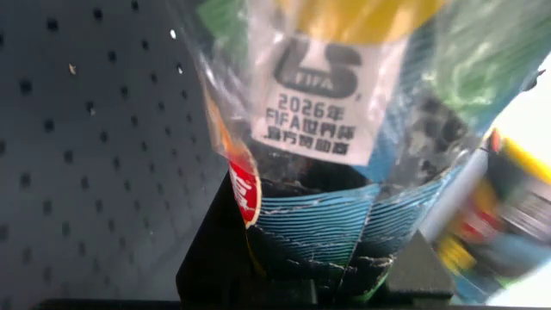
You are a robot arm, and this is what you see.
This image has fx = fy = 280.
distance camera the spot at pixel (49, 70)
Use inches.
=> Depth: 6.2 inches.
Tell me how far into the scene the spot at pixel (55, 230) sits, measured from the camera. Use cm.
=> About 19.0 centimeters.
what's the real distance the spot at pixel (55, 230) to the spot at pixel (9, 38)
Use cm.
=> Somewhere around 12.2 centimeters.
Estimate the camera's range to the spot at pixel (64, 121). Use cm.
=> About 17.2 centimeters from the camera.
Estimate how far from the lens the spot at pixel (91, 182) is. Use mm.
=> Approximately 202 millimeters.
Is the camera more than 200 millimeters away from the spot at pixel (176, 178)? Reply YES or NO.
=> YES
